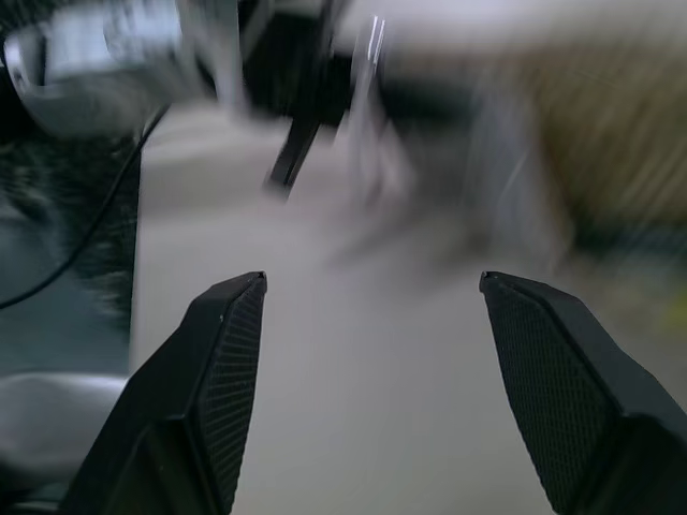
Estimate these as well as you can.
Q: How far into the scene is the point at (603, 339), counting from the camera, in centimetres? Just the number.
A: 6.6
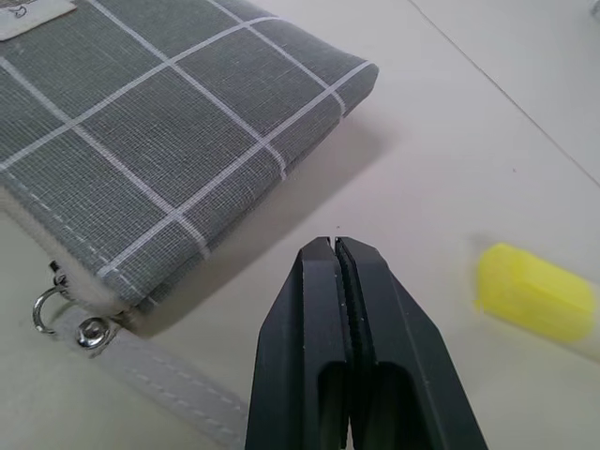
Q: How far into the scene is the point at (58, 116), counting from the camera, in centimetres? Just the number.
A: 10.5
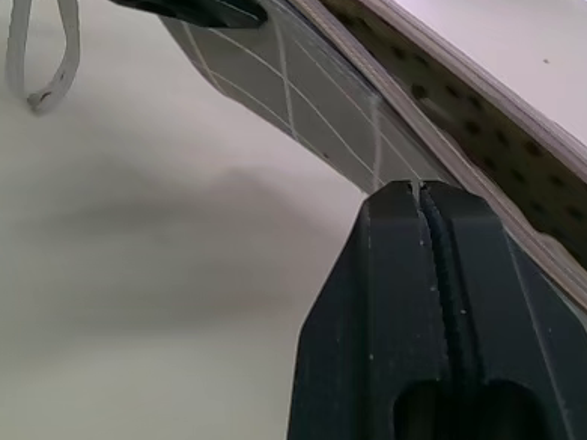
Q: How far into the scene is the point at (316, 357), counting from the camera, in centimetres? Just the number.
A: 6.2
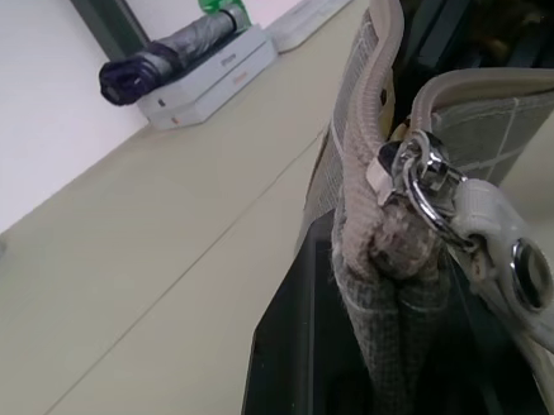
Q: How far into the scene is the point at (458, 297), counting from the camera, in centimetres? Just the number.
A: 6.5
